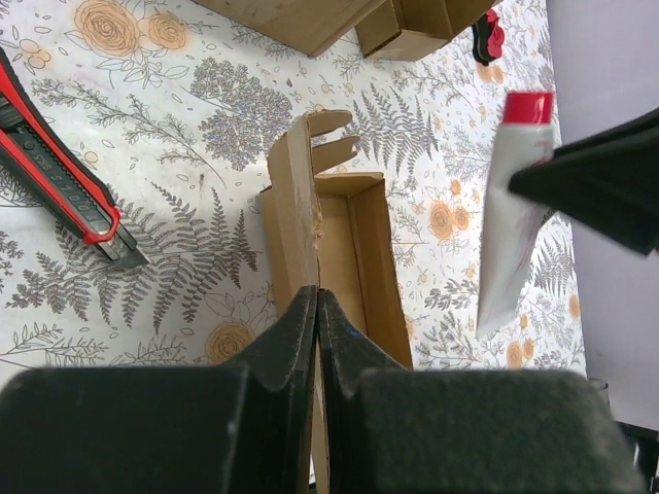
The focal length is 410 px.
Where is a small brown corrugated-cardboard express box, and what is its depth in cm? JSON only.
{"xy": [303, 228], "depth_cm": 15.2}
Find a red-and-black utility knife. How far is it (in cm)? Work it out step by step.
Position in the image: (35, 156)
Opposite edges: (28, 190), (74, 155)
Apparent size = √((74 − 28)² + (190 − 155)²) = 58 px
Real size ≈ 3.1 cm
Distance = focal length × real size / apparent size = 410 × 3.1 / 58 = 21.9 cm
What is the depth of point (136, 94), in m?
0.277
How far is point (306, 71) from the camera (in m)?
0.372
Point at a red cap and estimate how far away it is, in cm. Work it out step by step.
Position in the image: (527, 108)
Opposite edges: (505, 108), (552, 108)
Apparent size = 552 − 505 = 47 px
Real size ≈ 2.6 cm
Distance = focal length × real size / apparent size = 410 × 2.6 / 47 = 22.7 cm
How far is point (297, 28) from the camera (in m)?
0.339
